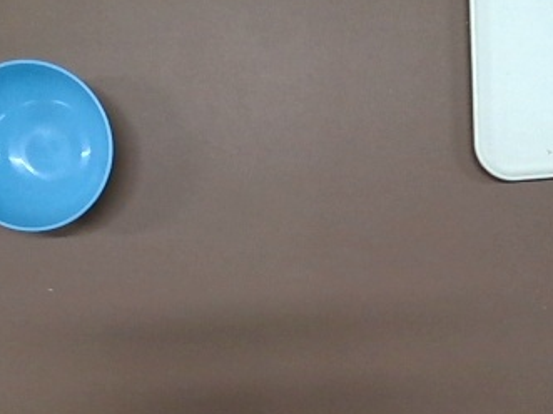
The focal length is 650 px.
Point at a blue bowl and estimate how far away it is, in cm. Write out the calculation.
Position in the image: (29, 136)
Edge pixels: (29, 60), (29, 231)
Apparent span = 231 − 60 = 171 px
Physical span ≈ 13.7 cm
Depth = focal length × physical span / apparent span = 650 × 13.7 / 171 = 52.1 cm
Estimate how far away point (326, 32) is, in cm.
54.4
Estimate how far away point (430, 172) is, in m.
0.558
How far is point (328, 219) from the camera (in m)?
0.565
